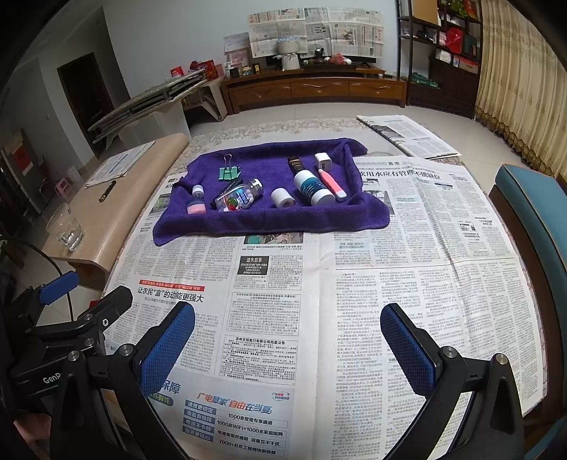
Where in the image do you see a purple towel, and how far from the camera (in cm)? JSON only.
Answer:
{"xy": [269, 219], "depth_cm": 30.9}

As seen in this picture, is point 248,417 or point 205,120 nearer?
point 248,417

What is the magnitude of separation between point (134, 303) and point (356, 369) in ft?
1.092

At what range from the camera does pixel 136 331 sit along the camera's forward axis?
0.248 metres

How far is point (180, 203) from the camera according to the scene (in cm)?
36.5

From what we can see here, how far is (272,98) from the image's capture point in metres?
1.809

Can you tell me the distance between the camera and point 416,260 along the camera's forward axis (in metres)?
0.266

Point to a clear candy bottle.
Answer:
(239, 196)

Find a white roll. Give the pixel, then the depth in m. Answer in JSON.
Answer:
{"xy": [282, 196], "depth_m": 0.328}

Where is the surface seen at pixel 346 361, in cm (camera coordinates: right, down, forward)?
(6.4, 13.0, 20.6)

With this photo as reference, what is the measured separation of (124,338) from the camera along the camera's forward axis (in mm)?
240

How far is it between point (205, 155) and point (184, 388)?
0.458 m

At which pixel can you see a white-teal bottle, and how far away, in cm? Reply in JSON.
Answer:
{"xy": [312, 187], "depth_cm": 32.3}

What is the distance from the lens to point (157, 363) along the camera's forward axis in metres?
0.065

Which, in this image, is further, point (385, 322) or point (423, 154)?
point (423, 154)

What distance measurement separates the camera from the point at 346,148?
38.8 cm

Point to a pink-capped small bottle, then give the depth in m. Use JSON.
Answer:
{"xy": [197, 201], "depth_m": 0.365}

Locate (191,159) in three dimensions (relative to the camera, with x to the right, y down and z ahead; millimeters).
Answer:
(-269, -231, 535)

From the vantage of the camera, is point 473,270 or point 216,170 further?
point 216,170

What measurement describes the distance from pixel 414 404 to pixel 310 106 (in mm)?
2202

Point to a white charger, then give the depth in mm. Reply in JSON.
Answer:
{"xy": [321, 160], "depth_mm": 380}

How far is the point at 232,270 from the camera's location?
0.297 metres

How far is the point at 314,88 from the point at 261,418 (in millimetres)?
2263
